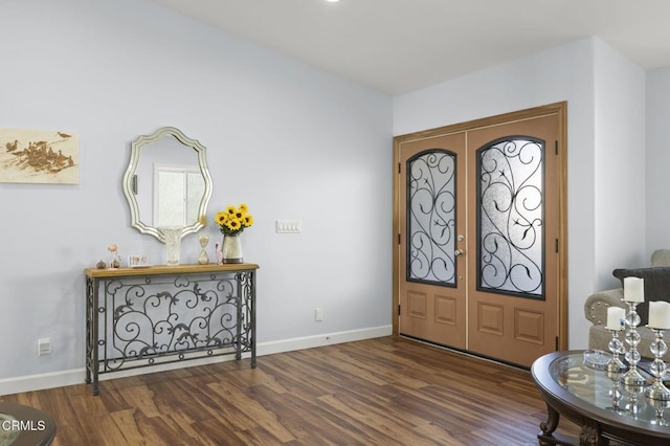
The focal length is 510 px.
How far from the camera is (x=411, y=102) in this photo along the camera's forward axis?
17.5 ft

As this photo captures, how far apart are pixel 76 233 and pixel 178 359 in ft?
4.14

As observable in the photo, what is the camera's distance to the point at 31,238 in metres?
3.70

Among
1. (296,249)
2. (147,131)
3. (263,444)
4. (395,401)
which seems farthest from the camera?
(296,249)

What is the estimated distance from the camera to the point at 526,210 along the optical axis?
167 inches

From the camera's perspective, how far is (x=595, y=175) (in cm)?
375

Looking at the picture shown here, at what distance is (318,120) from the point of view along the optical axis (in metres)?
5.06

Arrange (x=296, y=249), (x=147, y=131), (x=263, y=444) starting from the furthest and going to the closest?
1. (x=296, y=249)
2. (x=147, y=131)
3. (x=263, y=444)

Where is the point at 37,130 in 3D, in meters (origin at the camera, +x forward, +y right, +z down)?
(3.71, -2.16, -0.67)

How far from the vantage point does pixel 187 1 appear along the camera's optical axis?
4.06 metres

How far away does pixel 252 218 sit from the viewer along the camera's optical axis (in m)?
4.54

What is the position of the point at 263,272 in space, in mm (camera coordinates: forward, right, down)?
(4715, -660, 457)

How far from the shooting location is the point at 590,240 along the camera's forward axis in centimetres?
377

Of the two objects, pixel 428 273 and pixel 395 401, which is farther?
pixel 428 273

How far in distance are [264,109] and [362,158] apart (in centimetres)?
119

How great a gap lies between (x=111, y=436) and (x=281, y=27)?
10.7ft

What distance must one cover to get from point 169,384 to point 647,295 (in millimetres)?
3473

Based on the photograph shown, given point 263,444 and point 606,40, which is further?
point 606,40

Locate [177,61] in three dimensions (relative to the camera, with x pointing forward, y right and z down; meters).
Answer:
(4.29, -1.32, -1.35)

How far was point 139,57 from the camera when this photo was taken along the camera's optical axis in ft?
13.5

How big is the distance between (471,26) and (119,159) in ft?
9.46

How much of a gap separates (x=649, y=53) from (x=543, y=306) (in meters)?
2.17

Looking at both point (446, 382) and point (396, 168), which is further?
point (396, 168)
